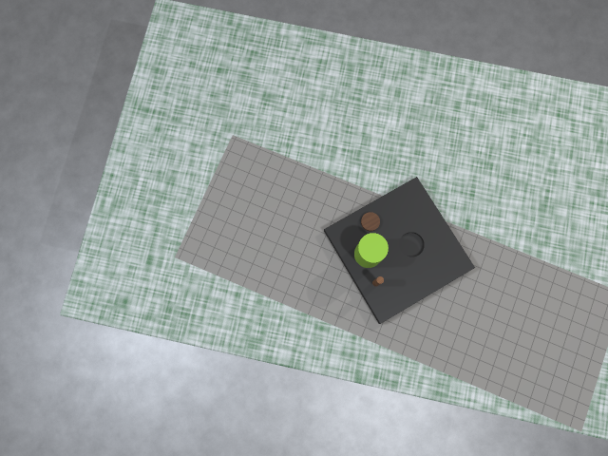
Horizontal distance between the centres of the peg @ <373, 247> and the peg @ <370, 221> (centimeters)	5.3 centimetres
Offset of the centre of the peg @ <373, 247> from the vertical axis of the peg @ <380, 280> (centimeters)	4.8 centimetres
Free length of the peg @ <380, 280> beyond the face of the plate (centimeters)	5.2 centimetres
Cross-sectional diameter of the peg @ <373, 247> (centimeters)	4.5 centimetres
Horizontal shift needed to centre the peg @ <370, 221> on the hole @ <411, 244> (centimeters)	7.6 centimetres
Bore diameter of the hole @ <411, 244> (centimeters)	4.1 centimetres
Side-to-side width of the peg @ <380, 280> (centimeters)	1.1 centimetres
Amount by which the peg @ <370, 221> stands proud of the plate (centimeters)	0.7 centimetres
